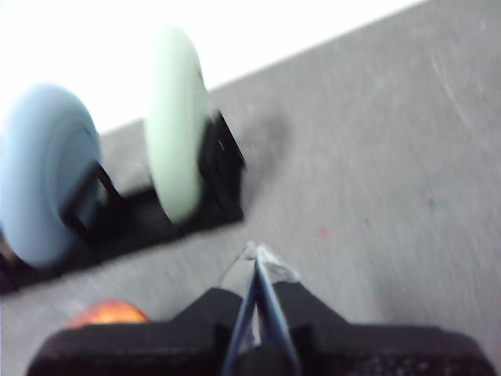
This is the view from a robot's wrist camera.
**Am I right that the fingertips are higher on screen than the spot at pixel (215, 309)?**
Yes

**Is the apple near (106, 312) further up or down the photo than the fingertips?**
Down

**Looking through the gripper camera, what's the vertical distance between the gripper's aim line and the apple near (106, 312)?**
Down: 10.0cm

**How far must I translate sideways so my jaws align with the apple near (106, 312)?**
Left: 10.5cm

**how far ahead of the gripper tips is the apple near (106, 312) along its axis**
8.5cm

